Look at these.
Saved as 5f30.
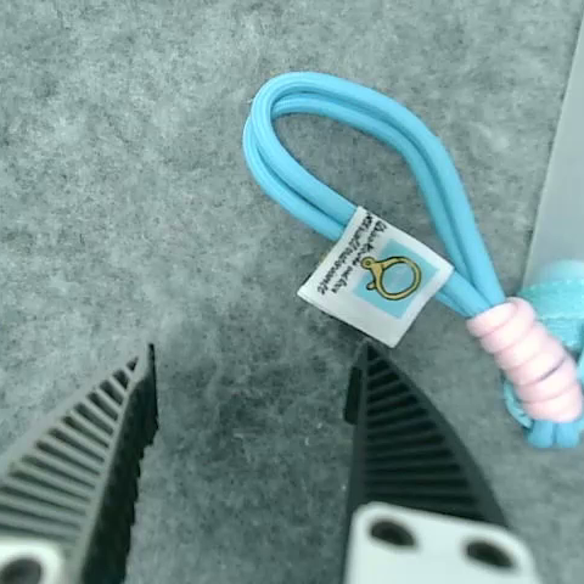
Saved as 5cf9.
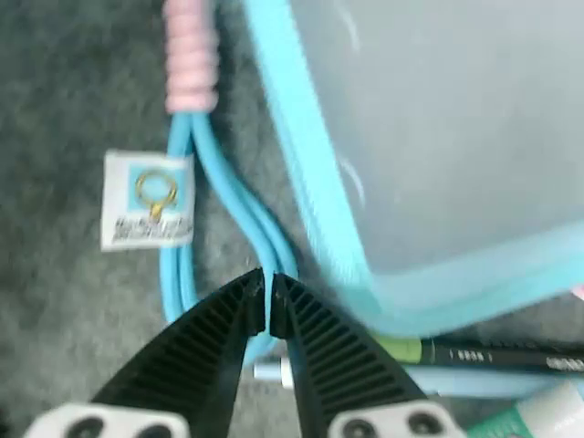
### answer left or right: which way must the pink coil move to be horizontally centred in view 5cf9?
right

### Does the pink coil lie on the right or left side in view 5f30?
right

